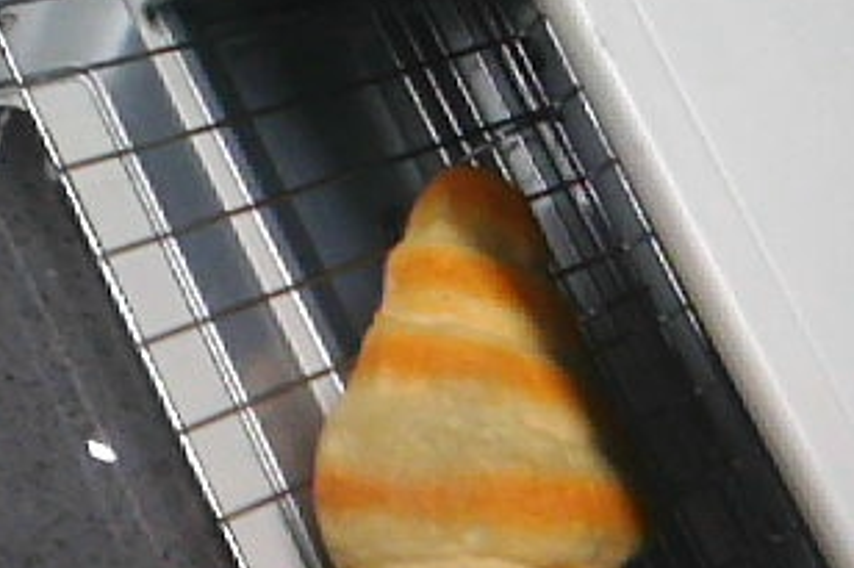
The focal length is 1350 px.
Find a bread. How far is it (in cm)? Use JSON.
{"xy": [472, 497], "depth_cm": 29.3}
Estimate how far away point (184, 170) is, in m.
0.37
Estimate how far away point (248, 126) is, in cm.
37.9
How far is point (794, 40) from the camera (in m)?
0.26
